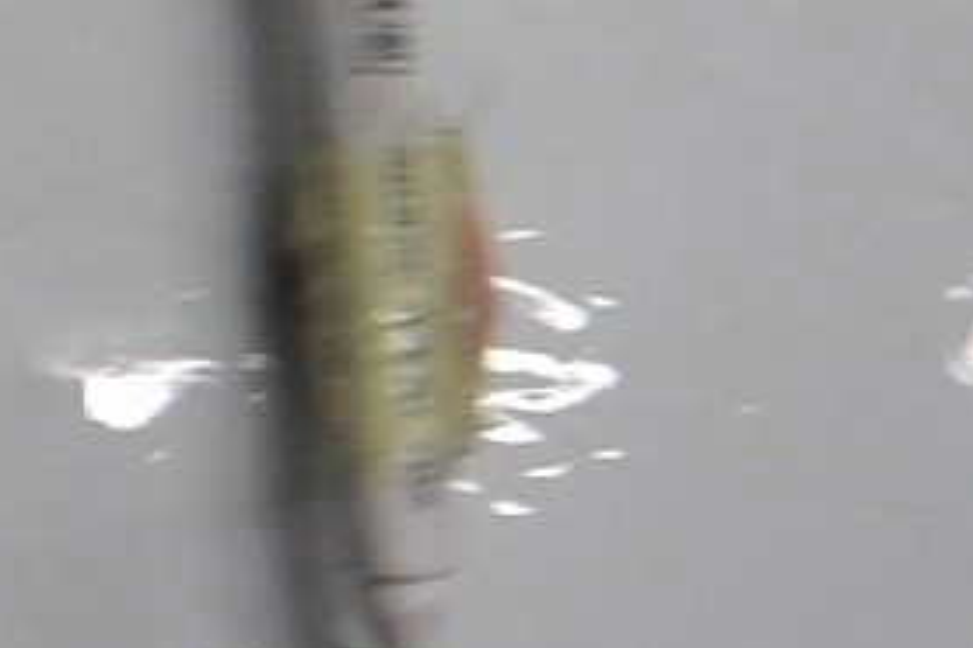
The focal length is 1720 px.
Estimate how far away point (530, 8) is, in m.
0.24
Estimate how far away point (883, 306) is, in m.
0.26
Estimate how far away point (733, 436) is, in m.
0.26
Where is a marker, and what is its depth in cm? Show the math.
Pixel: (383, 194)
Opposite edges: (297, 215), (472, 206)
Size in the image = sqrt((472 - 297)^2 + (215 - 206)^2) = 175 px
Physical size: about 2.3 cm
Depth = focal length * physical size / size in the image = 1720 * 2.3 / 175 = 22.6 cm
